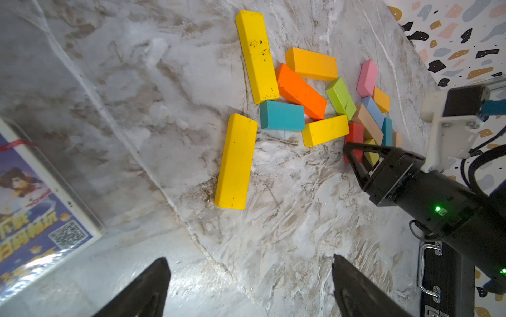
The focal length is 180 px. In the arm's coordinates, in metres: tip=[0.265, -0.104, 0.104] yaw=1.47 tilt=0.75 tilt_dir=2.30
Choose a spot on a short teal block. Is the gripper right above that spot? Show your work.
Short teal block: pixel (282, 115)
Where the gripper would land: (198, 225)
Error right in the image ≈ 0.095 m
Error up in the image ≈ 0.114 m
Image right, in the arm's axes = (cos(yaw), sin(yaw)) = (cos(1.47), sin(1.47)) = (0.101, 0.995)
Image up, in the arm's axes = (-sin(yaw), cos(yaw)) = (-0.995, 0.101)
Move = error right · image right + error up · image up = 0.095 · (0.101, 0.995) + 0.114 · (-0.995, 0.101) = (-0.104, 0.106) m
Target = tip + move = (0.265, -0.104) + (-0.104, 0.106) = (0.161, 0.002) m
Length of the move = √((-0.104)² + 0.106²) = 0.148 m
Lined up (within 0.02 m)? 0.148 ≥ 0.02, so no
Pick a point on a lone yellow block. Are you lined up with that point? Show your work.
Lone yellow block: pixel (235, 161)
Where the gripper would land: (198, 225)
Error right in the image ≈ 0.031 m
Error up in the image ≈ 0.058 m
Image right, in the arm's axes = (cos(yaw), sin(yaw)) = (cos(1.47), sin(1.47)) = (0.101, 0.995)
Image up, in the arm's axes = (-sin(yaw), cos(yaw)) = (-0.995, 0.101)
Move = error right · image right + error up · image up = 0.031 · (0.101, 0.995) + 0.058 · (-0.995, 0.101) = (-0.055, 0.037) m
Target = tip + move = (0.265, -0.104) + (-0.055, 0.037) = (0.210, -0.067) m
Length of the move = √((-0.055)² + 0.037²) = 0.066 m
Lined up (within 0.02 m)? 0.066 ≥ 0.02, so no
